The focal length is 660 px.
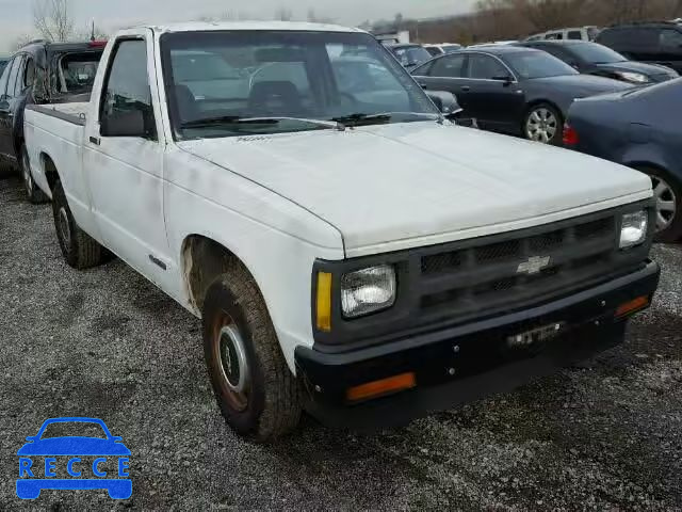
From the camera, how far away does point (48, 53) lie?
7547mm

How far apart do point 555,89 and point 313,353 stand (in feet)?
26.3

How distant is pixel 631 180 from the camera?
291 centimetres

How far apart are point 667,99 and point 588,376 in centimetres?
306

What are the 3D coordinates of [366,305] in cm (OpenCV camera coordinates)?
(9, 17, 232)

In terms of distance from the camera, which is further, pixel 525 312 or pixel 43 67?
pixel 43 67

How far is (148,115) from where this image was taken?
3.42 m

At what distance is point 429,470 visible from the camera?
2.76 meters

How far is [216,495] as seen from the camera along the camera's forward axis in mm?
2662

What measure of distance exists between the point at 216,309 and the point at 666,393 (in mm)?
2256

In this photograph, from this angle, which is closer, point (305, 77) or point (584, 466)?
point (584, 466)

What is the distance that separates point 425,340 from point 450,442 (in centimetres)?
84

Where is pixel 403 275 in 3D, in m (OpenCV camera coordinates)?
(0.22, 0.07, 2.31)

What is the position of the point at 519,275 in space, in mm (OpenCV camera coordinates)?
(696, 77, 2572)

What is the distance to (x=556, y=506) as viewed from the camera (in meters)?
2.53

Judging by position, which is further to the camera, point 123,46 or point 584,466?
point 123,46

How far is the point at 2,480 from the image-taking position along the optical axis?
110 inches

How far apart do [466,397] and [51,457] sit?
185cm

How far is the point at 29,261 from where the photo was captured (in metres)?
5.74

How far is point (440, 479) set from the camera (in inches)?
107

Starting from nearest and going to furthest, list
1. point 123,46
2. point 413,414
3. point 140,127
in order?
point 413,414 < point 140,127 < point 123,46

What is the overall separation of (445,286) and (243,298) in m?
0.85

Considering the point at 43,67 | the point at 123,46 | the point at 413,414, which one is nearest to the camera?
the point at 413,414
